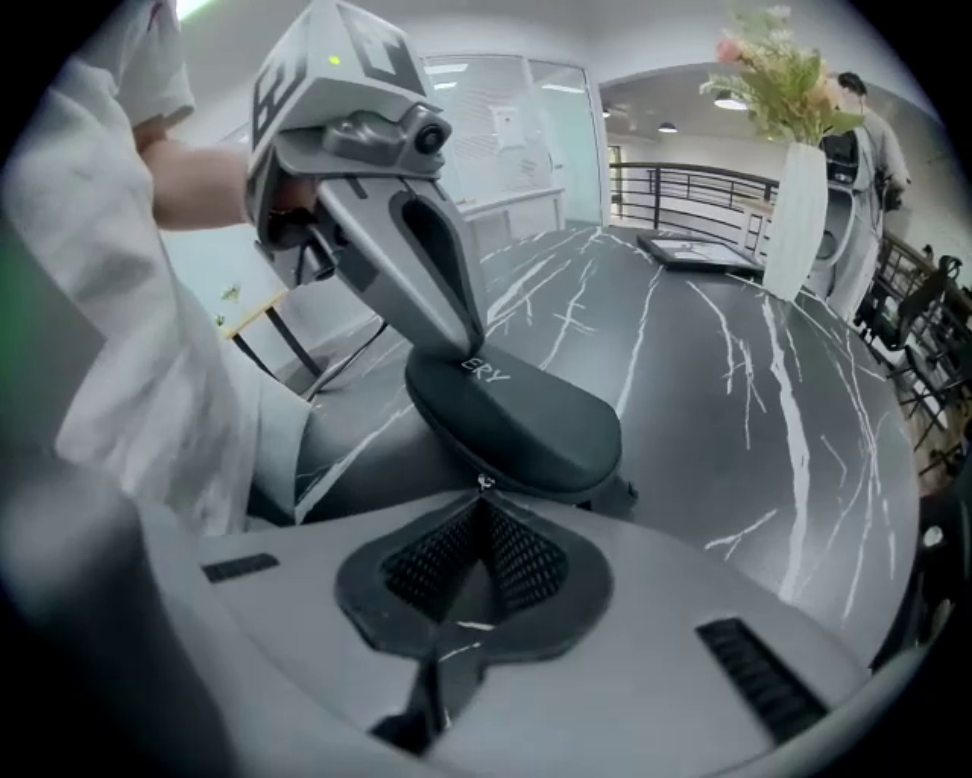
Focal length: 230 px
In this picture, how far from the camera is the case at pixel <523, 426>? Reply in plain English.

In camera coordinates, the case at pixel <523, 426> has a depth of 91 mm.

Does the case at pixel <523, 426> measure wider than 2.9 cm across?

yes

